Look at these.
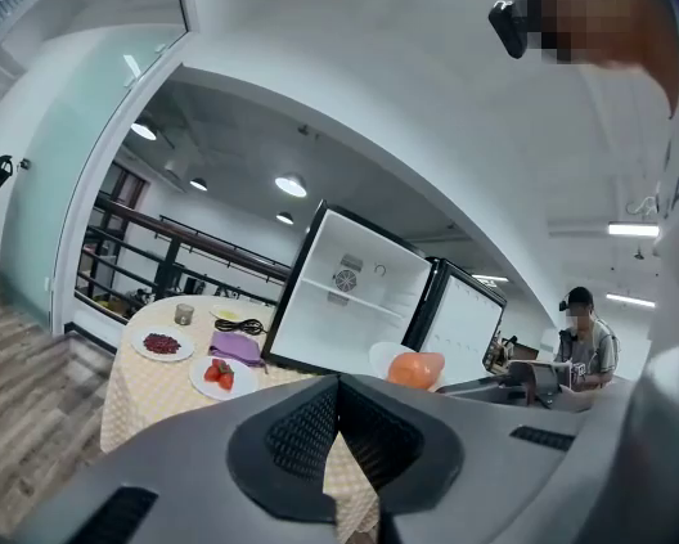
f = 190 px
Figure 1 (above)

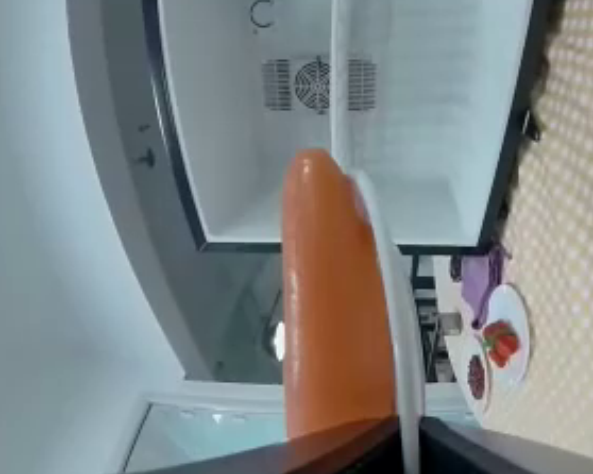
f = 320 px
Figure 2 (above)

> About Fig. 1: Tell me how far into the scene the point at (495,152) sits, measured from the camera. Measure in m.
1.77 m.
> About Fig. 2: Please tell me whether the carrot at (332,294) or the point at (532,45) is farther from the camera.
The point at (532,45).
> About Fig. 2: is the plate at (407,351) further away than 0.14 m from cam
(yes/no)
No.
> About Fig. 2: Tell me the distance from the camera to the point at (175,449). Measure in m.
1.87 m.
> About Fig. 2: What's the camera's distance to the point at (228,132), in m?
0.51 m.
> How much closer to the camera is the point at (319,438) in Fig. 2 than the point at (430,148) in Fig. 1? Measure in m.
1.40 m.
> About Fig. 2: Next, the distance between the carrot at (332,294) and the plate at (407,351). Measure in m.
0.03 m.
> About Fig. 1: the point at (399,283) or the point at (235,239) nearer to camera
The point at (399,283).
